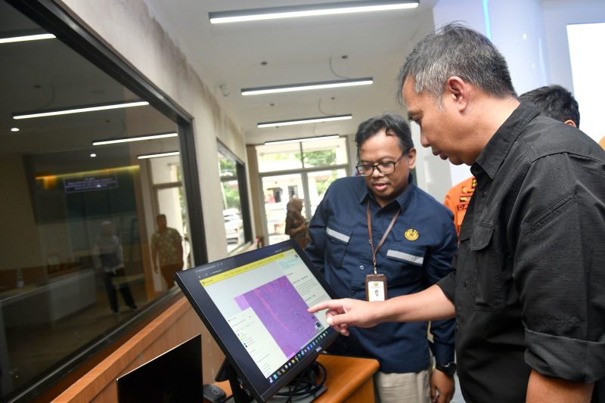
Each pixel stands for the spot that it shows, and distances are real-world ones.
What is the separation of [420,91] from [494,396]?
0.65 m

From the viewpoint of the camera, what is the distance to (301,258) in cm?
119

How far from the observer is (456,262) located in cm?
103

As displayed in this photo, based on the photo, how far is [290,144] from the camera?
35.4 ft

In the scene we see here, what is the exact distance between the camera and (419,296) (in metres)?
1.11

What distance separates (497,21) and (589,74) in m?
0.80

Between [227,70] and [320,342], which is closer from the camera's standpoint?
[320,342]

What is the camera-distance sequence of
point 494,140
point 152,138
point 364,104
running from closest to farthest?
1. point 494,140
2. point 152,138
3. point 364,104

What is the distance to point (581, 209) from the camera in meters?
0.58

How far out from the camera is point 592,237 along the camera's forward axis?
1.88ft

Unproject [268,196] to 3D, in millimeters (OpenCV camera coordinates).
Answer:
(-959, -147, 10766)

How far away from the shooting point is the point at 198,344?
38.3 inches

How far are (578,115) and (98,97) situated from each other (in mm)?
2710

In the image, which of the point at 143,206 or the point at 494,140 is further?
the point at 143,206

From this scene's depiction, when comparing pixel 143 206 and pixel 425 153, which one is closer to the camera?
pixel 143 206

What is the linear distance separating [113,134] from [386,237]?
2406mm

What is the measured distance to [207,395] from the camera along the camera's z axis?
3.48 ft

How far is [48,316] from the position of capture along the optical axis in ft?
5.91

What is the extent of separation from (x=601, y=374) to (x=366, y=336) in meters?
0.82

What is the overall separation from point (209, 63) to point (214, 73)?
399mm

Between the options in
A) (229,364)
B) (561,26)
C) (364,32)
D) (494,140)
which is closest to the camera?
(494,140)

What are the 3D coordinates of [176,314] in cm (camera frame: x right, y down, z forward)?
(-85, 76, 260)

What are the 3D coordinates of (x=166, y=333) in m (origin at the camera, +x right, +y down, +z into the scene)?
(-0.84, 0.82, 2.38)
